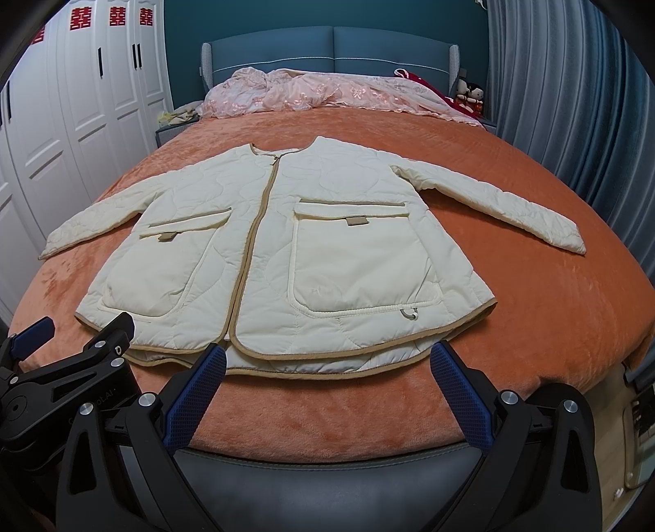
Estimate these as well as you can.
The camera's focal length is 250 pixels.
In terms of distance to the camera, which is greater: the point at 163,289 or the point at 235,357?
point at 163,289
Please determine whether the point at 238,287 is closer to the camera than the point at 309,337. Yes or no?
No.
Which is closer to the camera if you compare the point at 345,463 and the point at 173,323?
point at 345,463
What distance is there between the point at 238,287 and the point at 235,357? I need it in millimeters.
80
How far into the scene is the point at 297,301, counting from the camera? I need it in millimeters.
238
